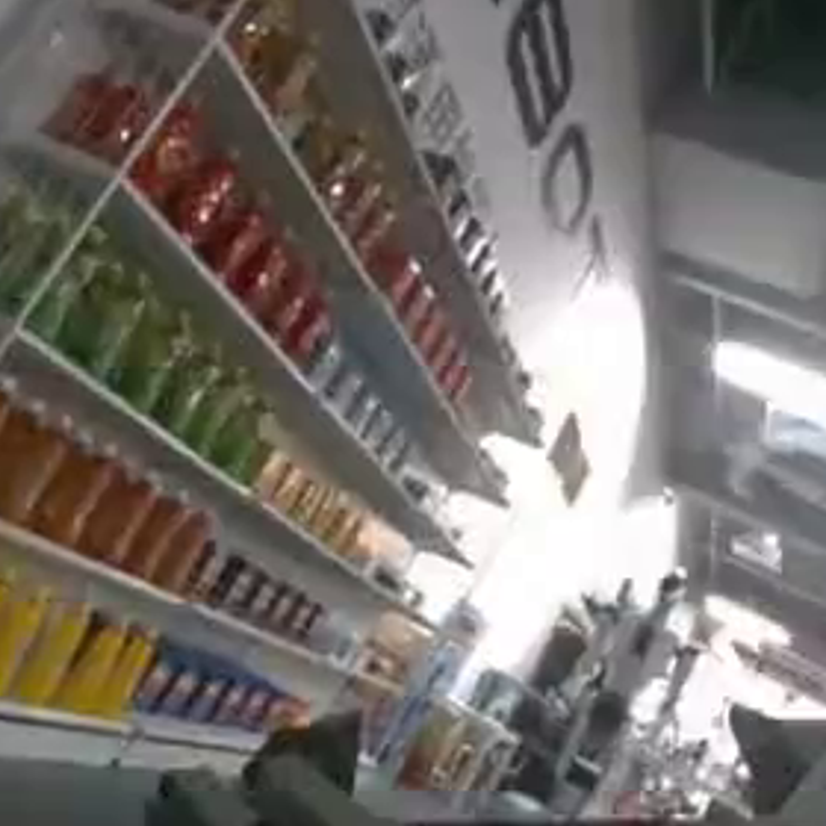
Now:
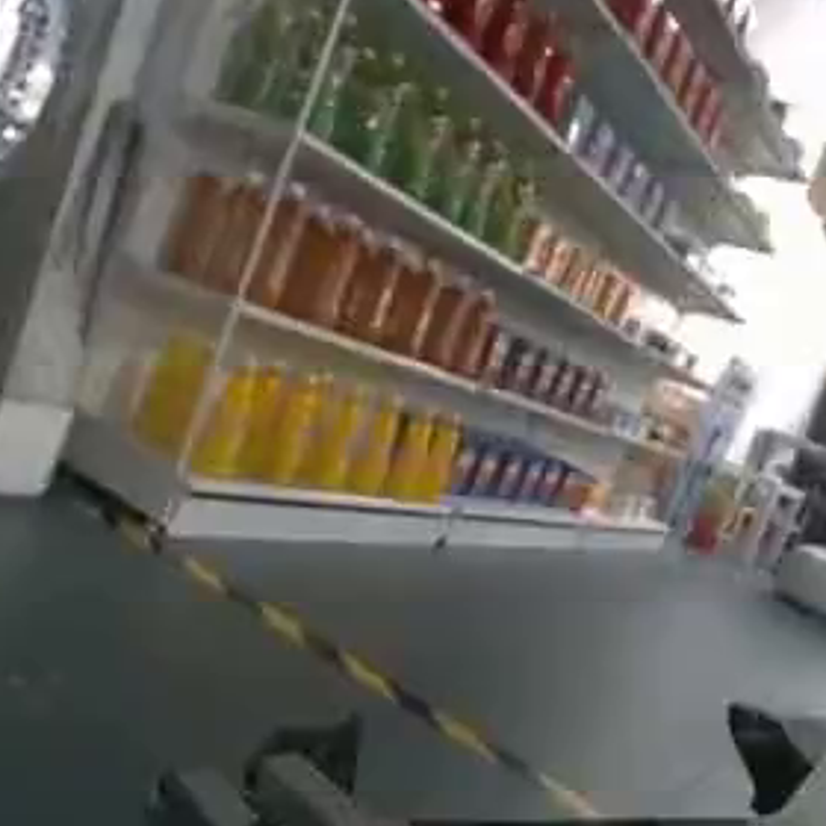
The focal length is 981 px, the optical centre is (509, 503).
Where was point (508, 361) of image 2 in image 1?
[223, 579]
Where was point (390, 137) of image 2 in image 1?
[122, 348]
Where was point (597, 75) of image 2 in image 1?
[349, 326]
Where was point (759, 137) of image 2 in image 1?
[503, 402]
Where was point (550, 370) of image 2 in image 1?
[267, 592]
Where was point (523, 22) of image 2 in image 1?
[279, 268]
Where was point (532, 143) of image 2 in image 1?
[274, 376]
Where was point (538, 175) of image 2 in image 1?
[277, 406]
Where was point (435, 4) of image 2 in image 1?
[188, 237]
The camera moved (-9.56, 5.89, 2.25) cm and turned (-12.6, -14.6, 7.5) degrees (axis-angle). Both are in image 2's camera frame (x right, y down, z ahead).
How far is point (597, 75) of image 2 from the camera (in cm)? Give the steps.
Match in image 1: (349, 326)
Lens distortion: small
With the camera's turn undone = (349, 326) rotated by (12.6, 14.6, -7.5) degrees = (561, 101)
Shift in x = 561 - 597 = -36 px
Pixels from centre = 561 - 509 = 52 px
Depth = (focal length · move right - pixels from centre · move ahead) / shift = (981 · (-9.56) - 52 · 2.25) / (-36) = (-9378.36 - 117) / (-36) = -9495.36 / (-36) = 263.8 cm
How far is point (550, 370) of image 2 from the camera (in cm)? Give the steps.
Match in image 1: (267, 592)
Lens distortion: small
With the camera's turn undone = (267, 592) rotated by (12.6, 14.6, -7.5) degrees = (521, 389)
Shift in x = 521 - 550 = -29 px
Pixels from centre = 521 - 509 = 12 px
Depth = (focal length · move right - pixels from centre · move ahead) / shift = (981 · (-9.56) - 12 · 2.25) / (-29) = (-9378.36 - 27) / (-29) = -9405.36 / (-29) = 324.3 cm
